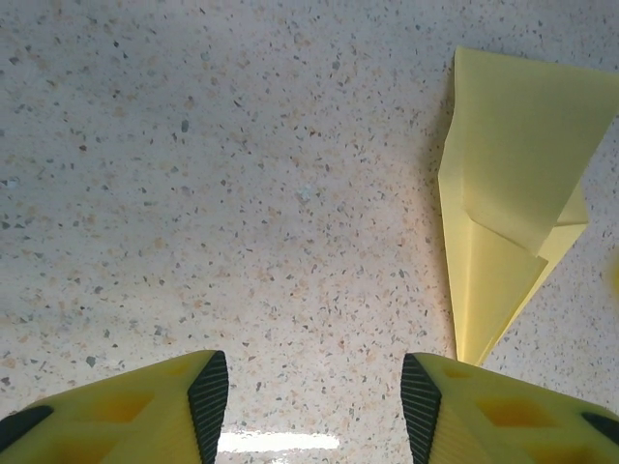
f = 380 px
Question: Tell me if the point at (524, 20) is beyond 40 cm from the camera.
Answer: Nope

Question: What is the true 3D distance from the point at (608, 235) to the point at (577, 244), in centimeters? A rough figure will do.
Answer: 4 cm

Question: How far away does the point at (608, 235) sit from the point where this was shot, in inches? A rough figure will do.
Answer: 12 in

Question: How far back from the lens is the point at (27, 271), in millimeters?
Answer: 143 mm

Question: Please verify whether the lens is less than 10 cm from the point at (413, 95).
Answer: Nope

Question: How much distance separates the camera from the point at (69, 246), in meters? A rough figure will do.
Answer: 0.15 m

